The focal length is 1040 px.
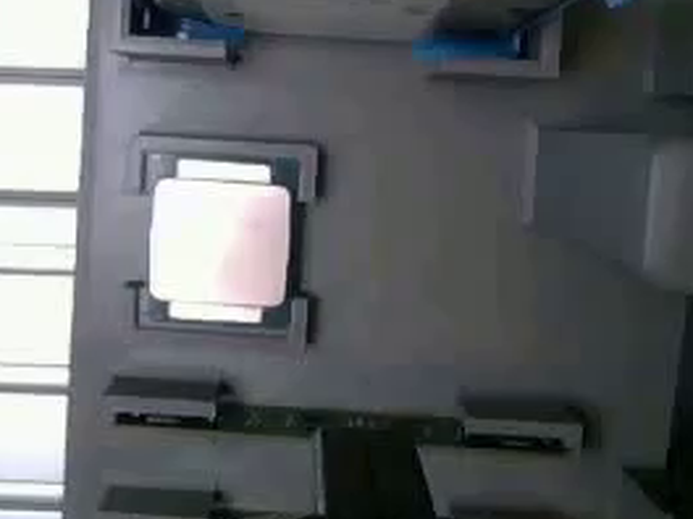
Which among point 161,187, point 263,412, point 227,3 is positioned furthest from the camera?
point 263,412

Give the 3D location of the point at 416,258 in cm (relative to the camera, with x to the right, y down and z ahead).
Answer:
(2.2, -0.1, 33.1)

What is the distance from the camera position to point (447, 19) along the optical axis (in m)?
0.263

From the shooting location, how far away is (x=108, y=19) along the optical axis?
12.49 inches

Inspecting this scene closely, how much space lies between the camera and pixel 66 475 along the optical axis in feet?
1.109

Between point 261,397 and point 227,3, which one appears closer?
point 227,3

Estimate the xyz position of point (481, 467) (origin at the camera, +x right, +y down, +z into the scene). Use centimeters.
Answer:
(4.3, 6.6, 34.0)

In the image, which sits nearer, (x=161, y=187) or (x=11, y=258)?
(x=161, y=187)

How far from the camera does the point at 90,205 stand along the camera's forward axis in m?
0.326

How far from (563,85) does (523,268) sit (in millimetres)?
59

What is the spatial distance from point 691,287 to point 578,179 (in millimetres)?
79

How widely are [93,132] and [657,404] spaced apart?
19.9 centimetres

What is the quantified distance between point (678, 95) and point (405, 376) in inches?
4.76

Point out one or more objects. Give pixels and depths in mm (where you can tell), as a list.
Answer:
- ram (313, 425)
- grey holder (392, 208): 328 mm

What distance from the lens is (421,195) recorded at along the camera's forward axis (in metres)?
0.328

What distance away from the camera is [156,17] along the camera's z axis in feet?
0.948

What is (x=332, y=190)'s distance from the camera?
0.327m

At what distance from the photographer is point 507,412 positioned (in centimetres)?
32.6
